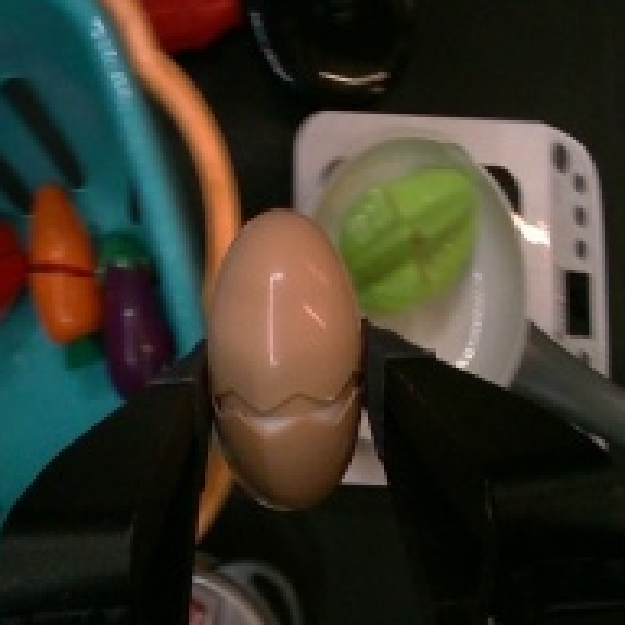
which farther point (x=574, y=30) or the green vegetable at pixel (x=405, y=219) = point (x=574, y=30)
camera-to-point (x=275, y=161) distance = 0.32 m
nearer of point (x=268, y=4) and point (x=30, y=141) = point (x=30, y=141)
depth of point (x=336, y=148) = 0.29 m
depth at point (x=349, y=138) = 0.29 m
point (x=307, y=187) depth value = 0.28 m
